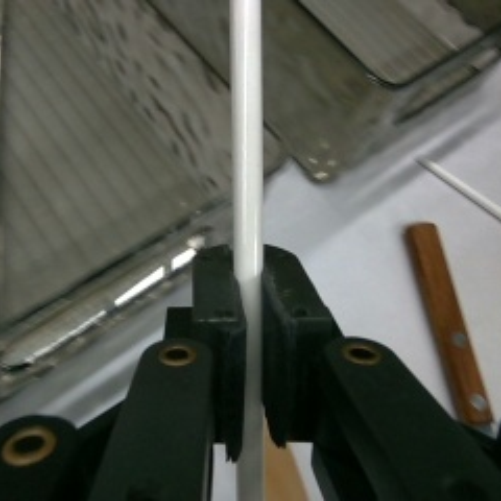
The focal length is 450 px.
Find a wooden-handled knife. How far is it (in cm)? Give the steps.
Location: (420, 234)
Endpoints: (432, 332), (464, 322)
Size in pixels = √((464 - 432)² + (332 - 322)²) = 34 px
Actual size ≈ 1.6 cm
Depth = focal length × actual size / size in pixels = 450 × 1.6 / 34 = 21.2 cm
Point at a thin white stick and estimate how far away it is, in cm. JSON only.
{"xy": [251, 151], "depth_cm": 9.2}
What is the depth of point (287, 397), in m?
0.078
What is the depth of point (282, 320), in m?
0.078
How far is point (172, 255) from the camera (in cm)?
16.0
